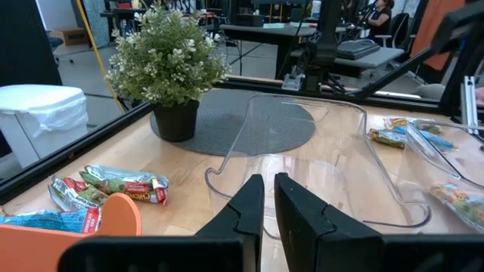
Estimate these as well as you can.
Up or down: where is the wrapper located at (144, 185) in the image relative to the potted plant?
Answer: down
Is the wrapper positioned right of where the gripper is? Reply YES or NO.
Answer: NO
quick one: gripper goes right, does it move toward the potted plant? Reply YES or NO.
Answer: NO
